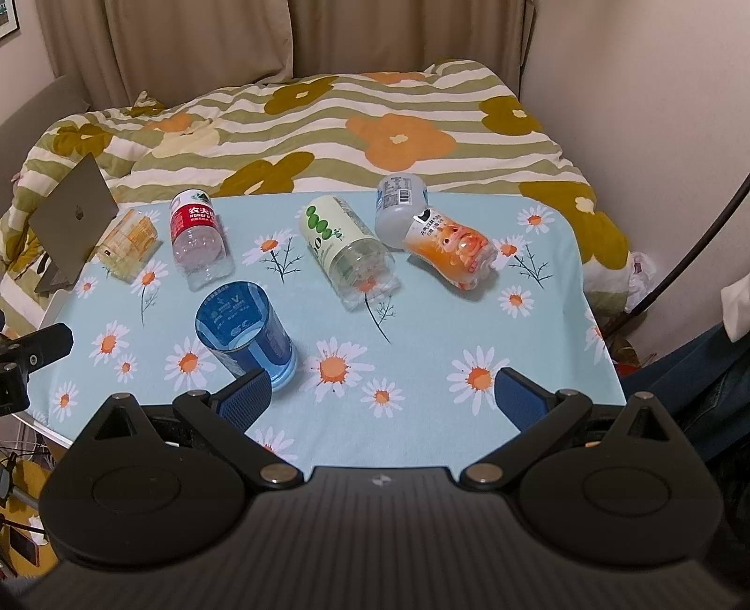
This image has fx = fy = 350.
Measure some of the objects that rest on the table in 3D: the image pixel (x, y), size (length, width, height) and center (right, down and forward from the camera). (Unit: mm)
1. white plastic bottle: [357, 265]; [98, 74, 61]; [-27, -60, 357] mm

